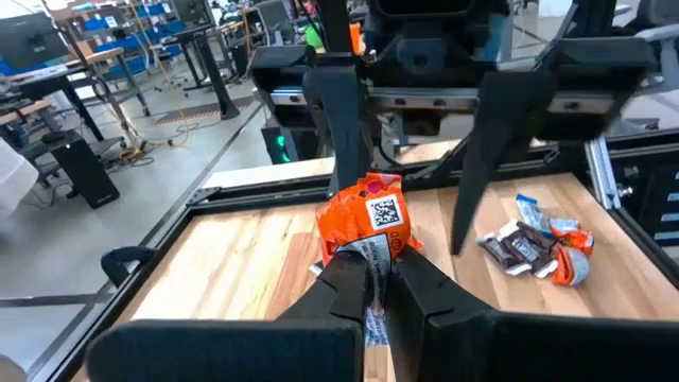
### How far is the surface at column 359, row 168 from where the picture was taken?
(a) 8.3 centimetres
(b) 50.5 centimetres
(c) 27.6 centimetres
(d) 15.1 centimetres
d

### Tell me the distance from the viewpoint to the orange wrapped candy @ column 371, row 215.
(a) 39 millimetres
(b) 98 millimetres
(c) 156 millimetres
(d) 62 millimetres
b

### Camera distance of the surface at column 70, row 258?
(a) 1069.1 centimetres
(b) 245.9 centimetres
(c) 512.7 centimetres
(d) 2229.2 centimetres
b

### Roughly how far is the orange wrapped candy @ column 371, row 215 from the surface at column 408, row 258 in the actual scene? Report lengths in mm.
17 millimetres.

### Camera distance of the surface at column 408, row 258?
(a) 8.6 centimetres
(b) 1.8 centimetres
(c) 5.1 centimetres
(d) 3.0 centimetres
a

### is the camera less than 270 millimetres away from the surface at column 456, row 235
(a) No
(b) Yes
b

